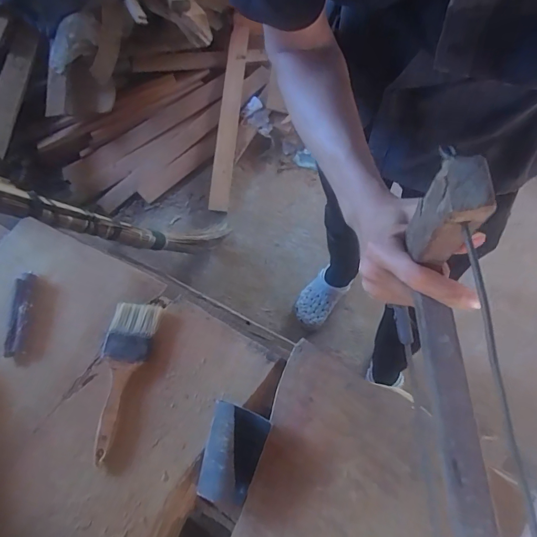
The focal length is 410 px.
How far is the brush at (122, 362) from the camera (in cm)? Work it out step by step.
Opposite edges: (150, 304), (97, 466)
True size across the view ≈ 20.6 cm
Size in pixels = √((150 - 97)² + (466 - 304)²) = 170 px
Depth = focal length · true size / size in pixels = 410 · 20.6 / 170 = 49.7 cm
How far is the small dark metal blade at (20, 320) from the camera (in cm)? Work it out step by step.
Opposite edges: (27, 272), (10, 357)
True size across the view ≈ 11.0 cm
Size in pixels = √((27 - 10)² + (357 - 272)²) = 87 px
Depth = focal length · true size / size in pixels = 410 · 11.0 / 87 = 51.8 cm
